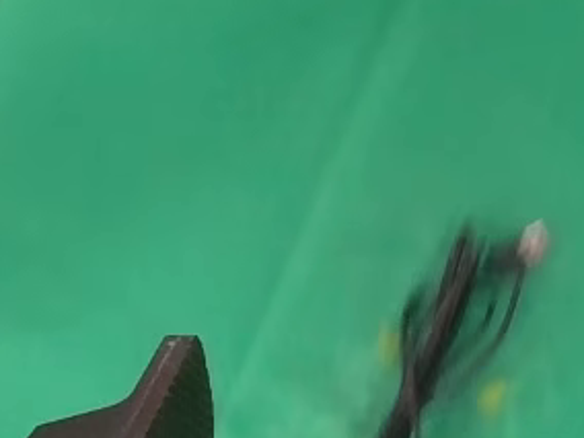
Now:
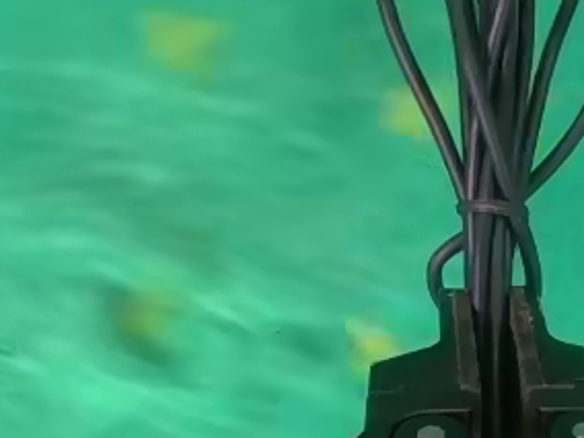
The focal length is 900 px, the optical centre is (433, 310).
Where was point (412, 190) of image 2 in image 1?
[478, 431]
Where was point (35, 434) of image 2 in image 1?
out of view
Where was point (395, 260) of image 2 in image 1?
out of view
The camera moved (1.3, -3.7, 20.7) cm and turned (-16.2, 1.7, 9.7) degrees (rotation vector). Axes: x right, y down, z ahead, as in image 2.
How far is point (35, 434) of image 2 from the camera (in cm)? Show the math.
In image 1: out of view, so can't triangulate
Depth ≈ 18.8 cm
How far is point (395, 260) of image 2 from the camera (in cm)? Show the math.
In image 1: out of view, so can't triangulate
Depth ≈ 21.1 cm
